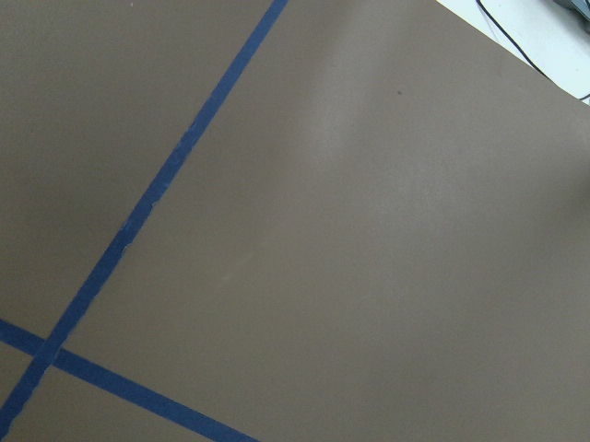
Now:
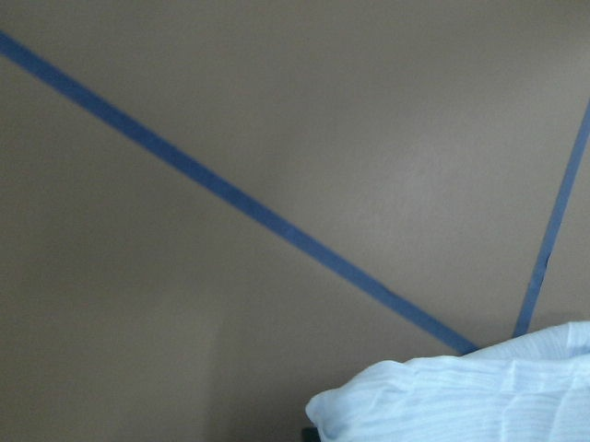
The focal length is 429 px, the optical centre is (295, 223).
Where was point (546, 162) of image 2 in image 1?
out of view
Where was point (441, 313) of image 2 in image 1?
out of view
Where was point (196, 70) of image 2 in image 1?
[311, 377]
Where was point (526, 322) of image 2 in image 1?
out of view
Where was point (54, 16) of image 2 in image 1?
[190, 353]
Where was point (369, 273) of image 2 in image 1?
out of view
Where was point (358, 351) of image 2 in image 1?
out of view
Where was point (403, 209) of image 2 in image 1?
out of view
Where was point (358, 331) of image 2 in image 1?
out of view
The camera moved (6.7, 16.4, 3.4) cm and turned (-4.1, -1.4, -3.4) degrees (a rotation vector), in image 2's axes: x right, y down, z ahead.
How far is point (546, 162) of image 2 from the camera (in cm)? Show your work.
Match in image 1: out of view, so can't triangulate
Depth ~ 30.7 cm
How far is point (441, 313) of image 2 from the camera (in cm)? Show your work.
Match in image 1: out of view, so can't triangulate
Depth ~ 25.8 cm
